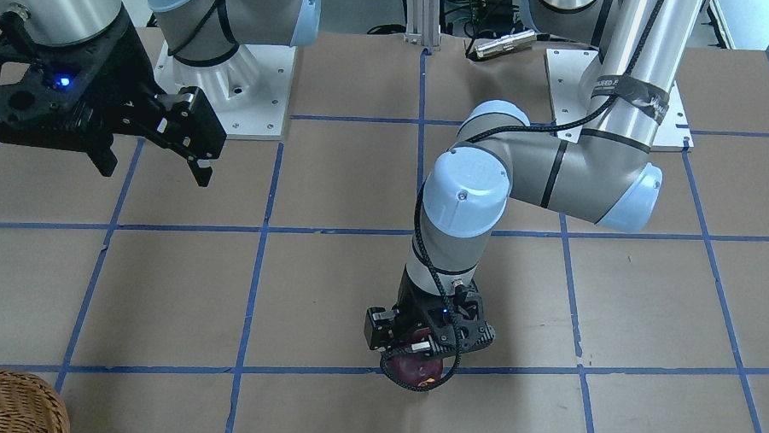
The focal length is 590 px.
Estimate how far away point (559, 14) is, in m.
0.95
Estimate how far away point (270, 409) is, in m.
0.82
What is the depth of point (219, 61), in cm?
99.5
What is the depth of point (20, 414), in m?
0.77
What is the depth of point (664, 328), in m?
0.91
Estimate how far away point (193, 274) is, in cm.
91.0
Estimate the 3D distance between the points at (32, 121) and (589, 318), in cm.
72.2
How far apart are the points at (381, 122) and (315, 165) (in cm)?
15.1
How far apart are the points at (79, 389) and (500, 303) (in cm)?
60.0
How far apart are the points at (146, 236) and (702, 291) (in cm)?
88.5
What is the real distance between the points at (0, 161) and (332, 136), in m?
0.55
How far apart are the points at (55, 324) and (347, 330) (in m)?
0.42
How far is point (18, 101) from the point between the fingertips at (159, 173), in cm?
17.7
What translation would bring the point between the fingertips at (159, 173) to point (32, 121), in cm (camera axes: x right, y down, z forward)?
1.1, -0.1, -18.2
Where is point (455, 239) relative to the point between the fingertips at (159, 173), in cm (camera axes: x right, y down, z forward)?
28.3, 6.3, -0.1
